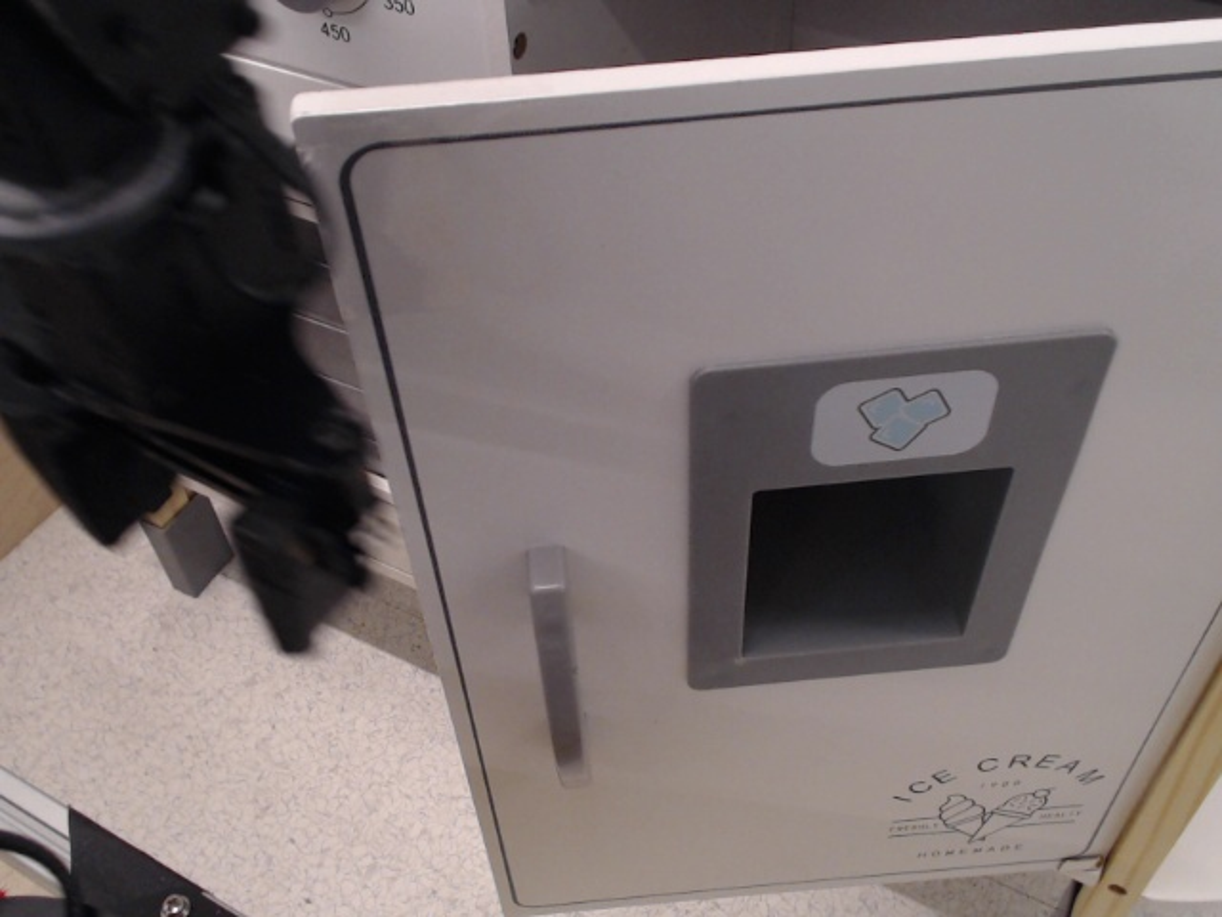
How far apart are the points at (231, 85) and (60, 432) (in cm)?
8.8
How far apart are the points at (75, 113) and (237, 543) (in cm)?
8.2
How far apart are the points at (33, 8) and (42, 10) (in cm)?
0.1
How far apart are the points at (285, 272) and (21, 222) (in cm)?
5.9
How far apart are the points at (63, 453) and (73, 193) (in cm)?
9.0
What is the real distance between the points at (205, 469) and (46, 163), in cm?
7.4
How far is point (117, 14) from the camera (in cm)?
16.1
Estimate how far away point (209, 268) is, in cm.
20.6
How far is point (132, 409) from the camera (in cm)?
20.8
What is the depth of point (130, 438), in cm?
23.7
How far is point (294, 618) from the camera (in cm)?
23.3
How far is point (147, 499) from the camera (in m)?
0.275
